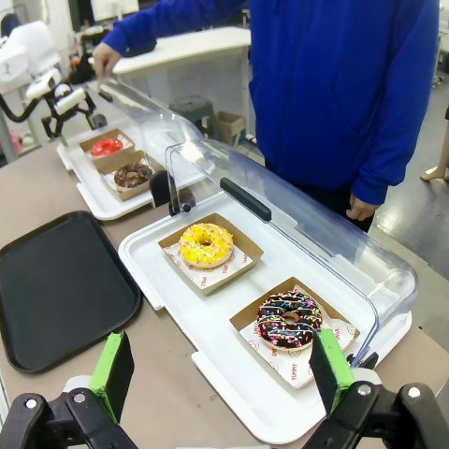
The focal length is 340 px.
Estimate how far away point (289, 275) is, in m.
0.566
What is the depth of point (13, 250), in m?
0.628
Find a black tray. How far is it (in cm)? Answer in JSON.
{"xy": [65, 290], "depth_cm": 55.2}
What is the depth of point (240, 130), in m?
2.612
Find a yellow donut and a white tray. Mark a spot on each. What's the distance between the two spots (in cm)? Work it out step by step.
Yellow donut: pixel (206, 243), depth ~ 59.6 cm
White tray: pixel (264, 401), depth ~ 41.0 cm
Difference across the image ~ 22.4 cm
Depth difference = 59.6 - 41.0 = 18.6 cm
Distance = sqrt(difference across the image**2 + depth difference**2) = sqrt(22.4**2 + 18.6**2) = 29.1 cm
